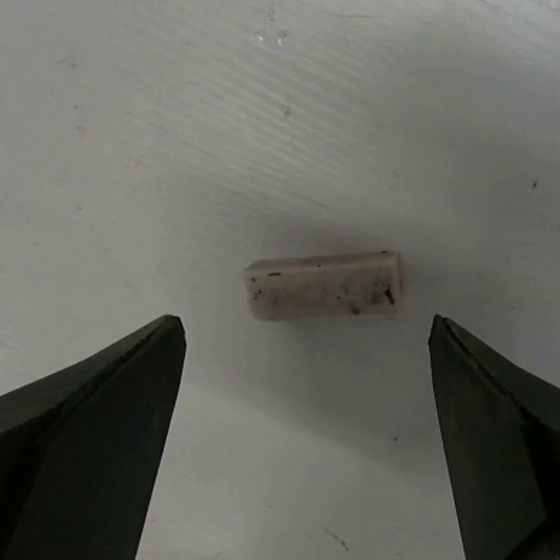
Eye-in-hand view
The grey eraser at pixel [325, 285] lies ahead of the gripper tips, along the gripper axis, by 35mm.
